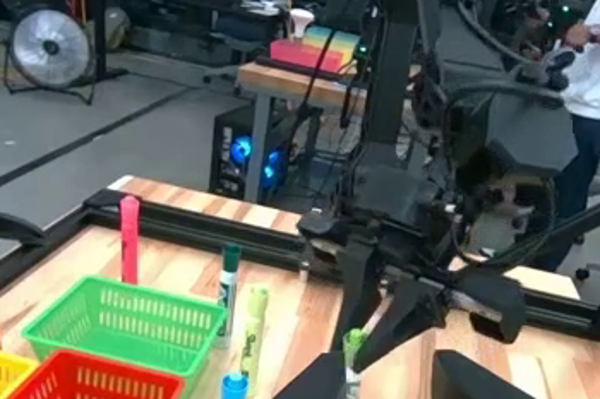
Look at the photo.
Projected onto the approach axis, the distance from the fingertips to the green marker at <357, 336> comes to 26.6 cm.
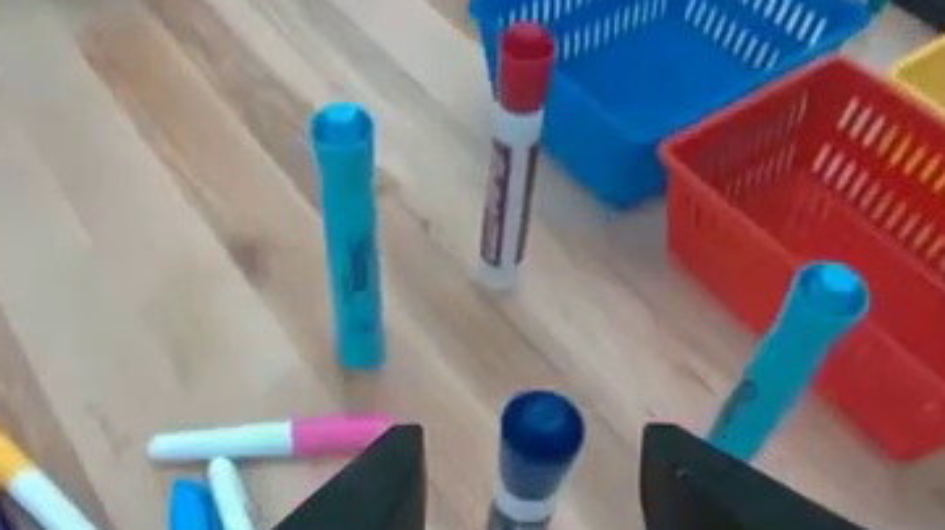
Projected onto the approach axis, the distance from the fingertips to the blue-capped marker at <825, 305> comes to 10.0 cm.
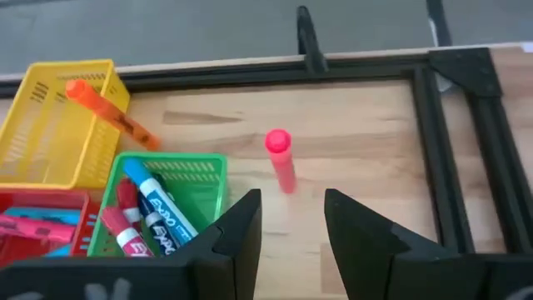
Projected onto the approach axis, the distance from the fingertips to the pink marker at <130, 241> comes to 8.9 cm.
